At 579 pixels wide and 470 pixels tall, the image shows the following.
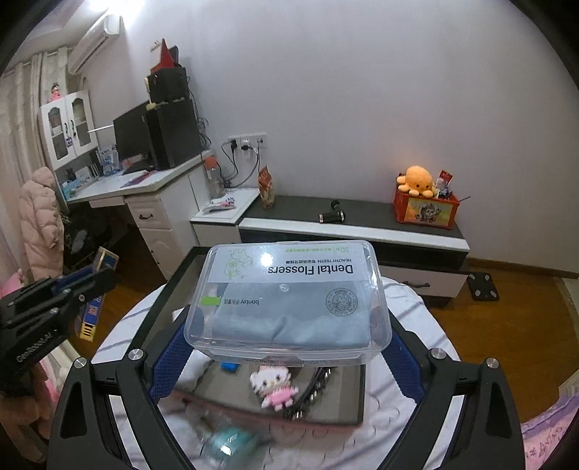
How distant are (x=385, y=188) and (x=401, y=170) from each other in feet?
0.468

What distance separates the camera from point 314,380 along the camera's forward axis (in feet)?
0.704

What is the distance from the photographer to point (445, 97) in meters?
0.711

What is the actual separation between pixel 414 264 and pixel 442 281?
20.9 centimetres

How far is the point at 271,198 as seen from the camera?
1218 mm

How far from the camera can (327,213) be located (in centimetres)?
104.7

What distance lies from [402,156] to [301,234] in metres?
0.697

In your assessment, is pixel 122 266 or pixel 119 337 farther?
pixel 122 266

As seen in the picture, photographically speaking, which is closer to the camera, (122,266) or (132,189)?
(132,189)

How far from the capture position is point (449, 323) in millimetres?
922

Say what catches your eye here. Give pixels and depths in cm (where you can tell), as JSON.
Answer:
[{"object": "tray", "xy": [170, 289], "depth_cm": 30.5}, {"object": "dark studded band", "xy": [311, 394]}, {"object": "clear plastic case", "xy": [290, 300]}]

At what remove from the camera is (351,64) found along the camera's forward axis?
77.9cm

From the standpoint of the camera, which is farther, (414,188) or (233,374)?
(414,188)

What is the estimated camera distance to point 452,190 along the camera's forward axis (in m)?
0.997

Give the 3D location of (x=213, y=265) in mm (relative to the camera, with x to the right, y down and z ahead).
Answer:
(-36, 9, 108)

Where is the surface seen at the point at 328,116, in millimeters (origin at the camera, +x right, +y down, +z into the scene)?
(225, -677, 992)

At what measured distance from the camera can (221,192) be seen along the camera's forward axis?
131.7 cm

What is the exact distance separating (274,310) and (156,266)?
1777 millimetres
